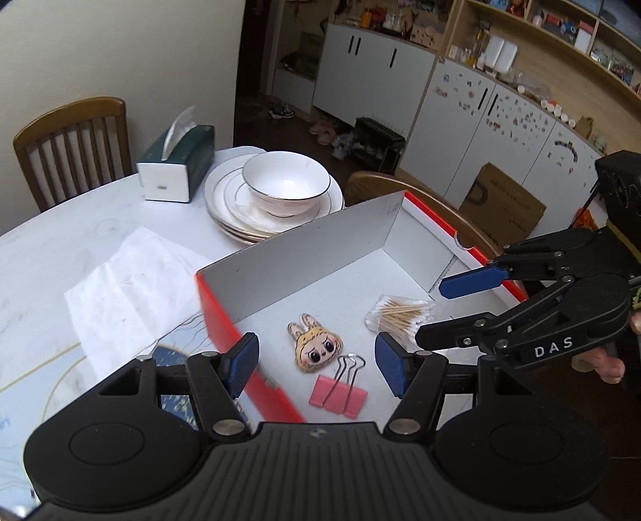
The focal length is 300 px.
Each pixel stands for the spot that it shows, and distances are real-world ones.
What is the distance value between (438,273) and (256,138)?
2108 mm

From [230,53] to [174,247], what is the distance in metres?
1.006

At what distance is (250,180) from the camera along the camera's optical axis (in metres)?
0.370

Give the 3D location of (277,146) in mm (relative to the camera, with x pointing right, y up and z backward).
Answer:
(-292, 894, -2094)

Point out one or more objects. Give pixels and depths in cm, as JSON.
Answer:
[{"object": "tissue box", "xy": [176, 164], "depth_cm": 37.6}, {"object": "bunny-face charm", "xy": [315, 347], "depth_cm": 28.6}]

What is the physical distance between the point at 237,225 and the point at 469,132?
167.1cm

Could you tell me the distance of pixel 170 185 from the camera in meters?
0.403

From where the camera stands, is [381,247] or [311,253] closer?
[311,253]

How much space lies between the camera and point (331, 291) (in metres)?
0.368

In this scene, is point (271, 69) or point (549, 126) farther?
point (271, 69)

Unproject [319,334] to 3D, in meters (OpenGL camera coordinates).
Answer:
(0.002, -0.067, -0.293)

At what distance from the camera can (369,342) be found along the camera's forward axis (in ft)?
1.085

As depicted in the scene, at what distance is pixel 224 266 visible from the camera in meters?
0.243

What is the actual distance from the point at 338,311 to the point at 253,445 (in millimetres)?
301

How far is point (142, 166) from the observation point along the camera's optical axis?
14.70 inches

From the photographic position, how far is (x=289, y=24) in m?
2.108

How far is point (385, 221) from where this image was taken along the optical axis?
38.2 centimetres
